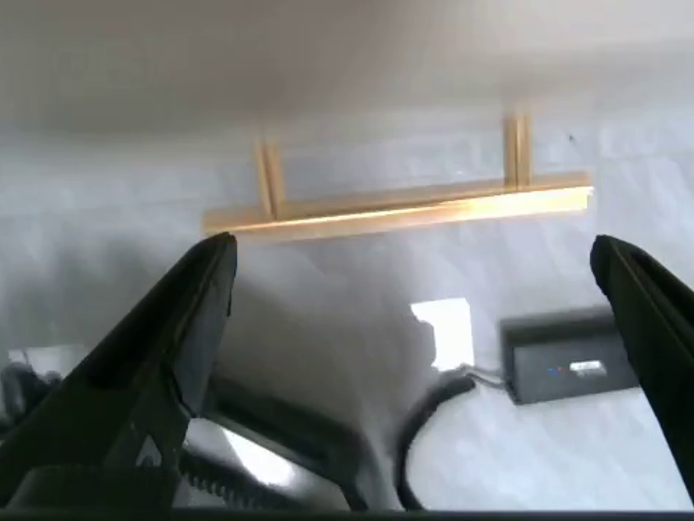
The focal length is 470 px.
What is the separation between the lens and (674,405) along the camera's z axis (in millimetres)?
90

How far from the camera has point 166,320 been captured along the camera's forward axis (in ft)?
0.315

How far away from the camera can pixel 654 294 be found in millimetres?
97

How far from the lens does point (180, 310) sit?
0.097 m

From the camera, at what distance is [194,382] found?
0.100 meters

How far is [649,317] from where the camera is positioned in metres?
0.096

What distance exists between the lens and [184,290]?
0.101 metres
